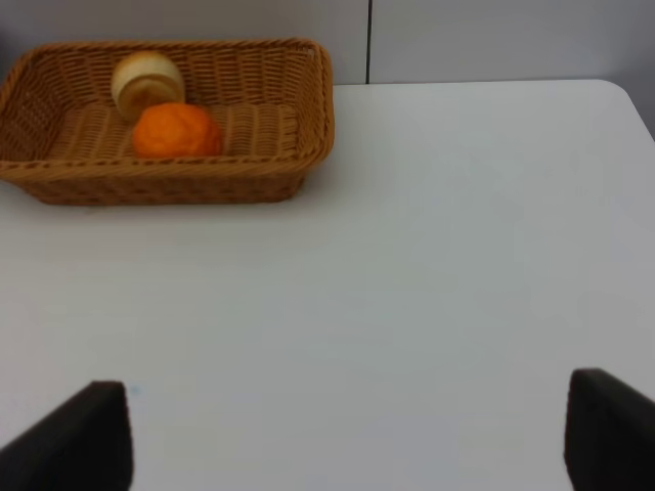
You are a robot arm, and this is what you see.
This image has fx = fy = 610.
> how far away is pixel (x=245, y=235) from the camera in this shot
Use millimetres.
521 millimetres.
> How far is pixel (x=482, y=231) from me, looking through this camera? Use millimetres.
519 millimetres.
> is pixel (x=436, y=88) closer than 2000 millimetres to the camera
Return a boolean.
True
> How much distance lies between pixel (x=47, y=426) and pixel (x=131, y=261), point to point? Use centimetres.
42.2 centimetres.
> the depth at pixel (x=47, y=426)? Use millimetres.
98 millimetres.
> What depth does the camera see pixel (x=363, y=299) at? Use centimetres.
47.3 centimetres.
